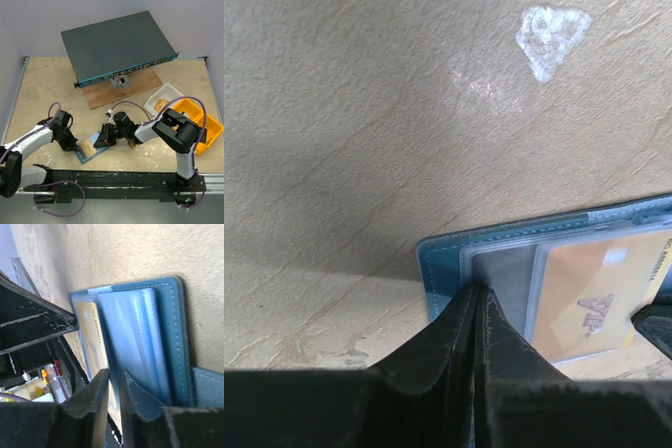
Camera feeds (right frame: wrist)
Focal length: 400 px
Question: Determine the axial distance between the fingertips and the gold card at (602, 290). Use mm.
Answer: 9 millimetres

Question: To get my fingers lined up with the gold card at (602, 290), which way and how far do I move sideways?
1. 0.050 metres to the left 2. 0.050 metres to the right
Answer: 2

